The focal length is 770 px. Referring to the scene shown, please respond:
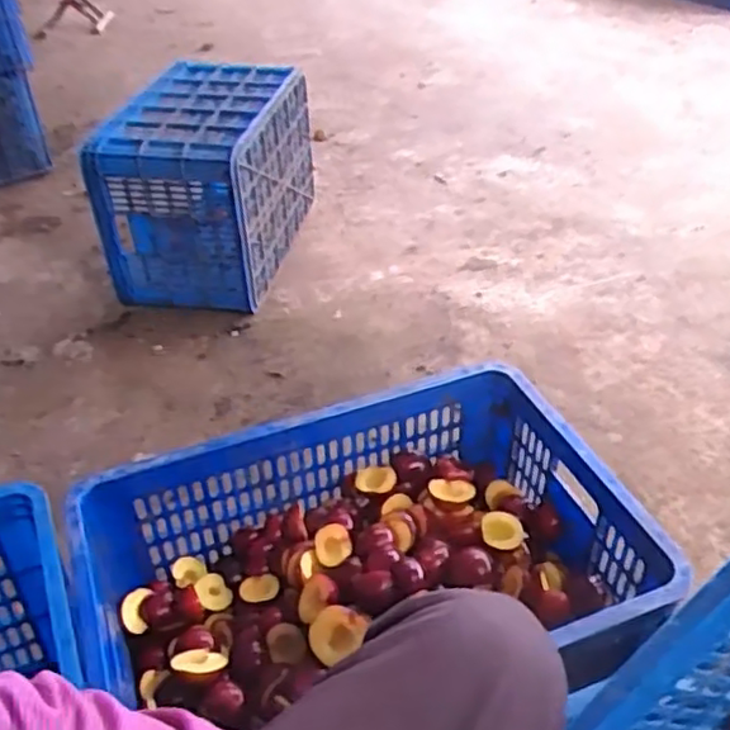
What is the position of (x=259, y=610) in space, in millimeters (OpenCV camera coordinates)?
(-119, 276, 868)

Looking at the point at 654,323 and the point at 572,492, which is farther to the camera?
the point at 654,323

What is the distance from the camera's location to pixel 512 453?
97.8cm

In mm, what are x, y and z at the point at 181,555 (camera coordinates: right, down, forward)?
(-222, 231, 935)

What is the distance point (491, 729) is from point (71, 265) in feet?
5.291

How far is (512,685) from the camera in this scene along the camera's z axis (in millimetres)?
454

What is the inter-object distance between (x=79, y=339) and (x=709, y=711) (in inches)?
51.67

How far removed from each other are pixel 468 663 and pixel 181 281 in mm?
1255

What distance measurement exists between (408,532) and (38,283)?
1.271m

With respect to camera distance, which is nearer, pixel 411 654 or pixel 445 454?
pixel 411 654

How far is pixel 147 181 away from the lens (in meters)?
1.442

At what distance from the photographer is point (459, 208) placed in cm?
192.0

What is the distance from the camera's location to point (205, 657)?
2.651 ft

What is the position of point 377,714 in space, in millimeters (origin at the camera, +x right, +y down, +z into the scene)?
(7, 203, 447)

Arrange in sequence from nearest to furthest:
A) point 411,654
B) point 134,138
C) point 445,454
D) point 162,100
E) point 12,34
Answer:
point 411,654 < point 445,454 < point 134,138 < point 162,100 < point 12,34

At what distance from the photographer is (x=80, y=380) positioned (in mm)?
1442

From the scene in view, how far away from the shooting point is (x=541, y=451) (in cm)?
91.6

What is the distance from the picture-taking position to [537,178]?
2028mm

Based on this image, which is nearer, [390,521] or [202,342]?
[390,521]

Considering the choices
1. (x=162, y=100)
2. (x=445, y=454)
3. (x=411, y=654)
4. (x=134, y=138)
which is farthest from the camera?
(x=162, y=100)

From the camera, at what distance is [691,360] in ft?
4.739

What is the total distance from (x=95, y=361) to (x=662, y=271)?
1.196 metres

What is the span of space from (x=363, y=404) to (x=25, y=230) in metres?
1.397
